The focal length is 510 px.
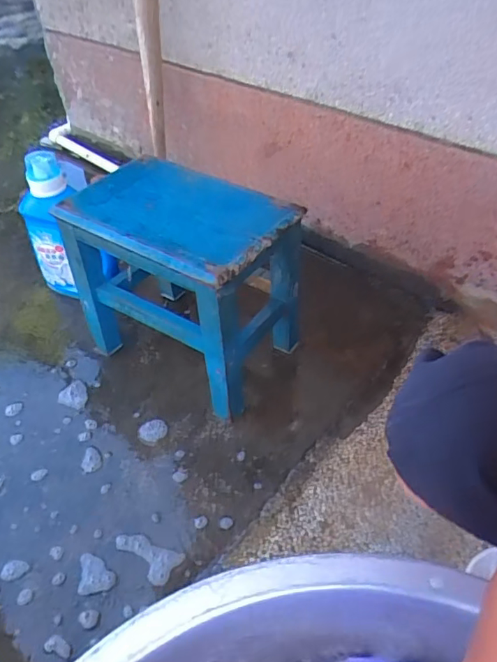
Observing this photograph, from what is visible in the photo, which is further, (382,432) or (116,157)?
(116,157)

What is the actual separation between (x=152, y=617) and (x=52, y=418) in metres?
0.478

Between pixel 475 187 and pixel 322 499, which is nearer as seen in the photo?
pixel 322 499

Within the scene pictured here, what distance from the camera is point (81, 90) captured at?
139.6 cm

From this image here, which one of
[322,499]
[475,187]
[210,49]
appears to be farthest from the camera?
[210,49]

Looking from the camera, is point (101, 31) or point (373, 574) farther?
point (101, 31)

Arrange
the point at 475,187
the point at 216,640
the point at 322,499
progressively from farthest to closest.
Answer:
1. the point at 475,187
2. the point at 322,499
3. the point at 216,640

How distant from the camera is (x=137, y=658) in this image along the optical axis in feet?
1.335

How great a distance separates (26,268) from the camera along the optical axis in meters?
1.500

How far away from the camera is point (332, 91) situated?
0.865m

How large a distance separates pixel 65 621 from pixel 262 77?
0.929 meters

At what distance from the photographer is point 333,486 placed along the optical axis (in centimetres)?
71.3

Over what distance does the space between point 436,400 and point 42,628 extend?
1.810ft

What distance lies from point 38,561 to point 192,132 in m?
0.925

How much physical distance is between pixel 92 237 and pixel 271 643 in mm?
534

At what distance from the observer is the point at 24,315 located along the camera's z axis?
3.273 ft

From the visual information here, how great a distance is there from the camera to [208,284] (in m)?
0.603

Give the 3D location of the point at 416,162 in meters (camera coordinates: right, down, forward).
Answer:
(0.274, -0.276, 0.836)

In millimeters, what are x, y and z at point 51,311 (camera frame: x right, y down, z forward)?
(-389, -39, 1009)

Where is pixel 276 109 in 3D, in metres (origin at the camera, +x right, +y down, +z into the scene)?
(0.052, -0.419, 0.967)

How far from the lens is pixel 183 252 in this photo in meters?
0.639

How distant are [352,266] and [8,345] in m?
0.696

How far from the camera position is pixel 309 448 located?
75.8cm
